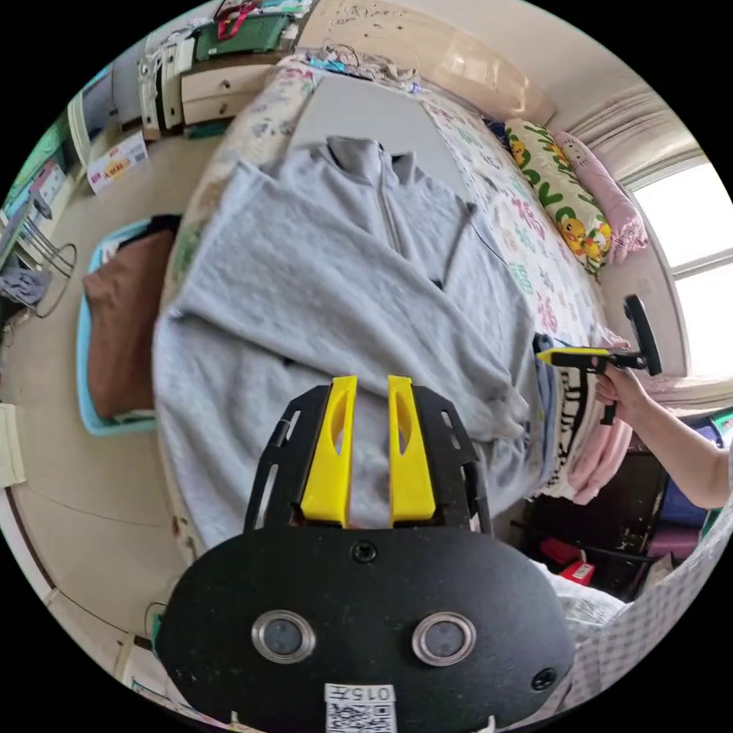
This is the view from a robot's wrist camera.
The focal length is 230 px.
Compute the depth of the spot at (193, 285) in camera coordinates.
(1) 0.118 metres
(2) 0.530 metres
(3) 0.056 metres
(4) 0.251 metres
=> 4
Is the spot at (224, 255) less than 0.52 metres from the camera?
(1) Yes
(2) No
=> 1
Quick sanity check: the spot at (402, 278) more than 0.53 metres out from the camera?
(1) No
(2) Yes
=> 1
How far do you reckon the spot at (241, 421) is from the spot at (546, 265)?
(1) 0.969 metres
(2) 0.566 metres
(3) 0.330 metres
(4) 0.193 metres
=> 1
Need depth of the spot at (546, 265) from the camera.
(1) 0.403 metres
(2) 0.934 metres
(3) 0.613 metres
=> 3
